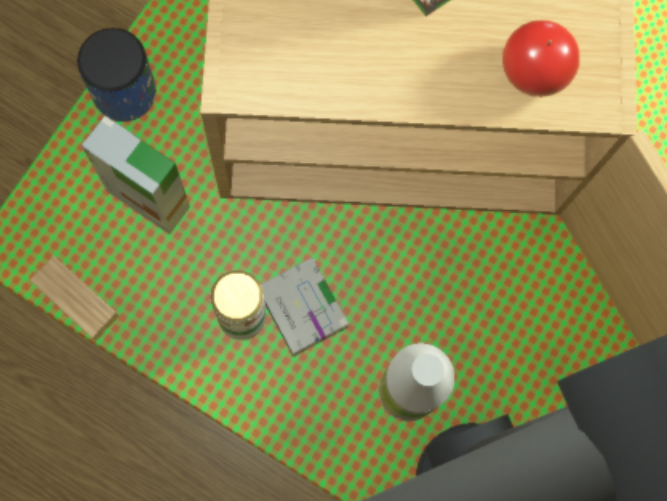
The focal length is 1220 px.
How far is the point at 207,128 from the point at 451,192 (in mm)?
356

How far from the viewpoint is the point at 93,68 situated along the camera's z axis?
1.294 m

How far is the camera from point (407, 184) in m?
1.378

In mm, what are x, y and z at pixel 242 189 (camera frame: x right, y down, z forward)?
(-102, -68, 1371)

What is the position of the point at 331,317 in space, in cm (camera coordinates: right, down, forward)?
(-0.2, 7.2, 132.5)

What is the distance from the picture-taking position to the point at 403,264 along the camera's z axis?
4.502 ft

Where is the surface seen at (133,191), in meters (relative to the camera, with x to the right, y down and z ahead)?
(-0.205, -0.061, 1.252)

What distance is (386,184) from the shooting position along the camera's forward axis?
4.520 feet

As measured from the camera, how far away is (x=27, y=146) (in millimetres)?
2149

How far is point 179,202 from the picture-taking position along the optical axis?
131.9 cm

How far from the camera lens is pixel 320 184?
1.375 m

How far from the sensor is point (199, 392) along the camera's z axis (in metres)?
1.335

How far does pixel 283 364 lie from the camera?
1.345 metres
